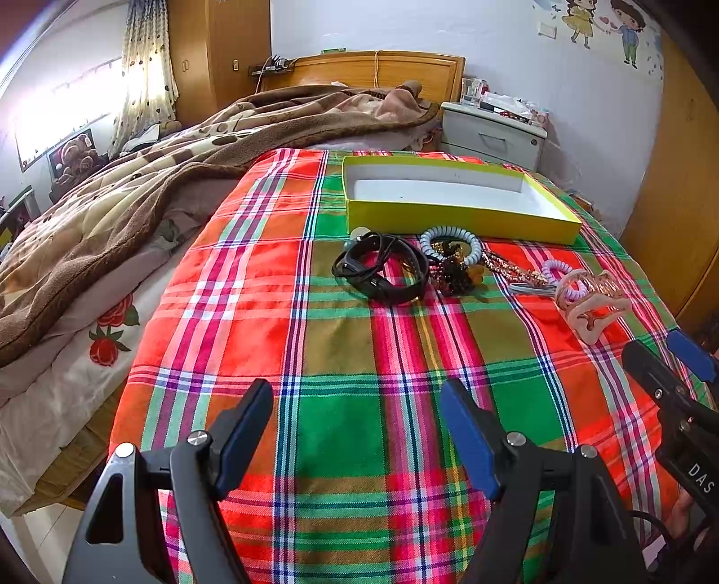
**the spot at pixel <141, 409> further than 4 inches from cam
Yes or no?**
yes

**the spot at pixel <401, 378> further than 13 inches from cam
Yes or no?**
no

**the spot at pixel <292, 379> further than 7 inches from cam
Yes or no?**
no

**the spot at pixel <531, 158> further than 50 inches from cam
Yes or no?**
no

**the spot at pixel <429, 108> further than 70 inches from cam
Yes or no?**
no

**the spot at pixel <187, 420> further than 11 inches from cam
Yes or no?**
no

